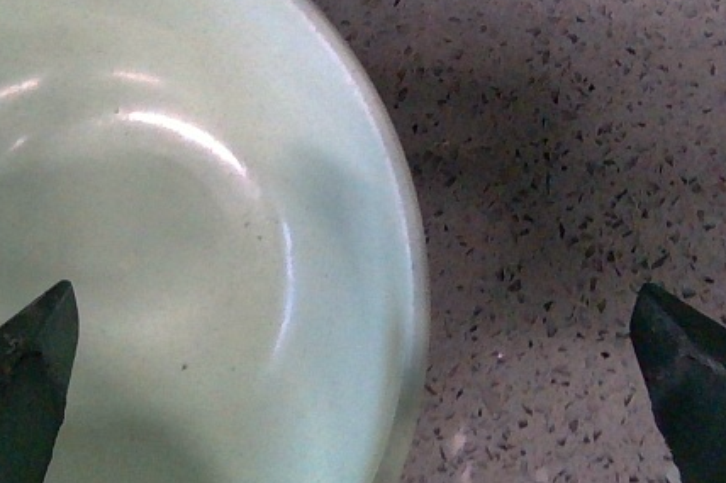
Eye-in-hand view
Question: On which side, left or right, of the fingers is the green bowl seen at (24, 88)?
Answer: For the green bowl, it's left.

Question: What's the range from the camera to the green bowl? (in cm) A rough figure will do.
Answer: 15 cm, roughly.

